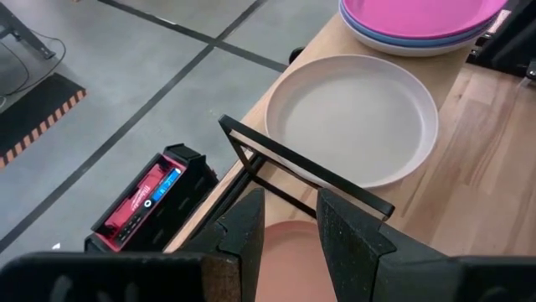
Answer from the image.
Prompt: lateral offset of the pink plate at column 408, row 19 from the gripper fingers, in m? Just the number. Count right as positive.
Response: +0.173

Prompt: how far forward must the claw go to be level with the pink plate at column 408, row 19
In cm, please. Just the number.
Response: 30.1

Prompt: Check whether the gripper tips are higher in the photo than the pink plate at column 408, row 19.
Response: no

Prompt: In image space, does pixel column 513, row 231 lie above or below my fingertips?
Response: below

